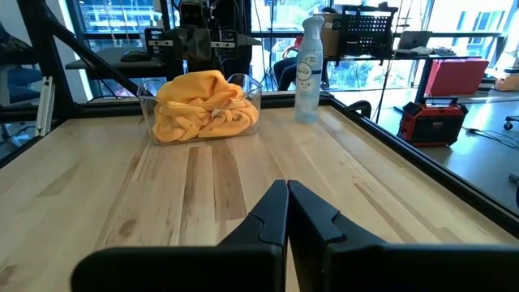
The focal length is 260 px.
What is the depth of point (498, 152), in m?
2.480
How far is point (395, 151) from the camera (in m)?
0.534
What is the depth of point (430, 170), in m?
0.453
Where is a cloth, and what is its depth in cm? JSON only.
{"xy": [204, 109], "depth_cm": 51.7}
